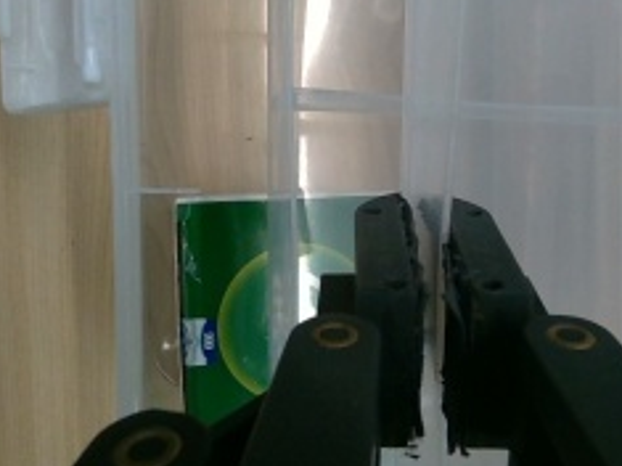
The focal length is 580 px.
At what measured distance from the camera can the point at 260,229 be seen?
0.183 m

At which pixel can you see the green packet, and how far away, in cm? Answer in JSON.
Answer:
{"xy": [221, 303], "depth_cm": 18.2}

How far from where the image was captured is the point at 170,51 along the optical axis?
10.04 inches

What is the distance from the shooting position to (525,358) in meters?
0.070

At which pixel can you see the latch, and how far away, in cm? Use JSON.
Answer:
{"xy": [54, 1], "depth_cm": 18.1}

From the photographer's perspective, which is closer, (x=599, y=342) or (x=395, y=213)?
(x=599, y=342)

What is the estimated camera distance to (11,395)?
247 millimetres

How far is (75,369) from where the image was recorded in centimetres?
25.4

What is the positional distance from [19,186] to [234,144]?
88 mm

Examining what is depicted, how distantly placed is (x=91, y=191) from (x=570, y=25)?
7.73 inches

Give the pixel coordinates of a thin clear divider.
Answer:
(435,154)

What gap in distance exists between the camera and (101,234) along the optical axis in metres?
0.252

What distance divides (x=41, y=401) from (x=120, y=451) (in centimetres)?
21.8

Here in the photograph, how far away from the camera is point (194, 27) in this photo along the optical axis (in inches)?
10.12

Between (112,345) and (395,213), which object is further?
(112,345)

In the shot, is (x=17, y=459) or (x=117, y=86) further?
(x=17, y=459)

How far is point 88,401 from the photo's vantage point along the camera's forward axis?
256 millimetres

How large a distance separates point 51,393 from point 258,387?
0.112 metres

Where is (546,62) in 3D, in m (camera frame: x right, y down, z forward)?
(0.075, -0.054, 0.174)

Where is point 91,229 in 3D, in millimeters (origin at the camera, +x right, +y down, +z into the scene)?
(-91, -2, 251)
